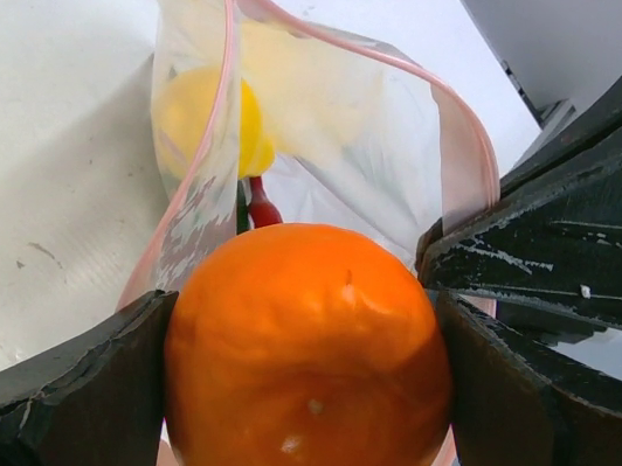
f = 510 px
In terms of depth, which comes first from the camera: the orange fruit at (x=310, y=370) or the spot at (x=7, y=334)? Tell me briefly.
Looks like the orange fruit at (x=310, y=370).
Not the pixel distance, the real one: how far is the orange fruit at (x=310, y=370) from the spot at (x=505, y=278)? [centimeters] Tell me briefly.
Just about 6.7 cm.
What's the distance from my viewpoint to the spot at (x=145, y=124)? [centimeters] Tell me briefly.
Roughly 39.2 cm.
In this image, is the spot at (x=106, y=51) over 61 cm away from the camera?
No
